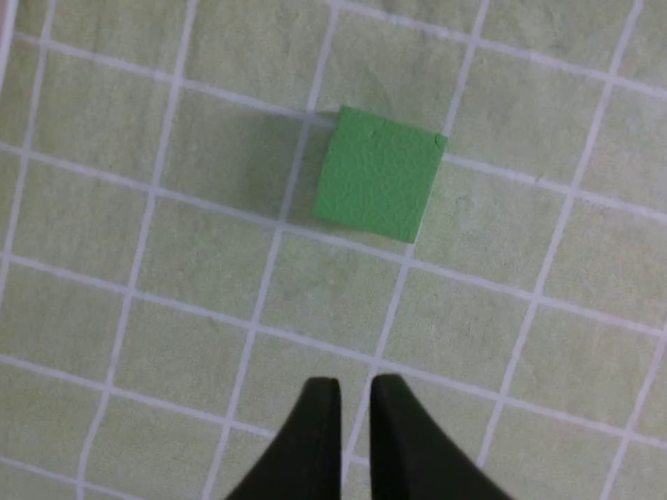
Prompt: Find out if point (238, 371) is farther than 460mm from the camera
Return a boolean.
Response: False

Prompt: In three-dimensional space, how far apart are point (147, 137) and point (238, 371) in millimetres? Reply in plain English.
Response: Looks like 95mm.

Prompt: From where this photo was taken, how far away is point (63, 43) in millimetres? Reply in plain English.
Response: Close to 229mm.

Prompt: Work out how far point (249, 189) is from the camera's viewpoint. [millimetres] Reply in plain English.
Response: Point (249, 189) sits about 233mm away.

